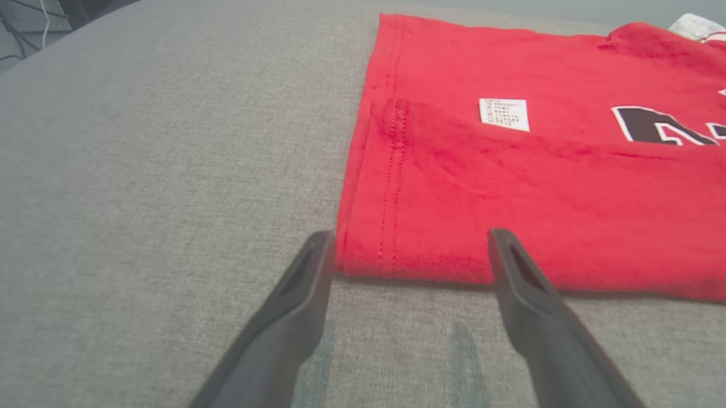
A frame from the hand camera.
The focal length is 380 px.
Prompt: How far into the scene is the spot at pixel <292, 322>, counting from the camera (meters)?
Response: about 0.078 meters

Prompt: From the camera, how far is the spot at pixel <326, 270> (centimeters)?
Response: about 9.3 centimeters

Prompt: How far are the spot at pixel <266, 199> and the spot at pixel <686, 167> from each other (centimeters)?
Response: about 19.9 centimeters

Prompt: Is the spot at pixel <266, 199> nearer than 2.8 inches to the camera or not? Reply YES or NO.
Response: NO

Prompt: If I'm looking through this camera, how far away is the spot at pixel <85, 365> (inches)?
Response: about 5.2 inches

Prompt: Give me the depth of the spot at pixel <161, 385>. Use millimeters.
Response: about 125 millimeters

